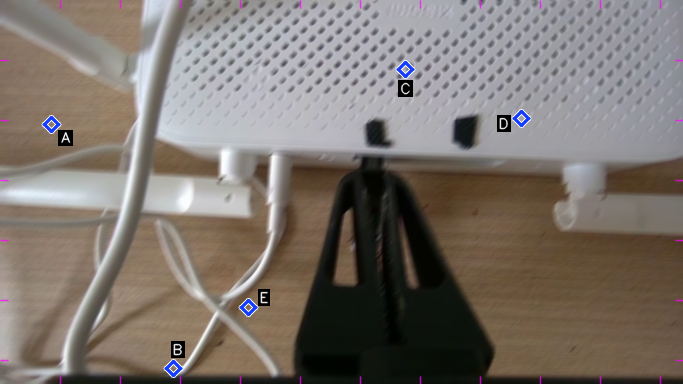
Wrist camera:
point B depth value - 5.8 inches
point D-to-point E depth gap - 1.3 inches
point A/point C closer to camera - point C
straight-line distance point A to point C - 6.4 inches
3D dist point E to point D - 5.1 inches
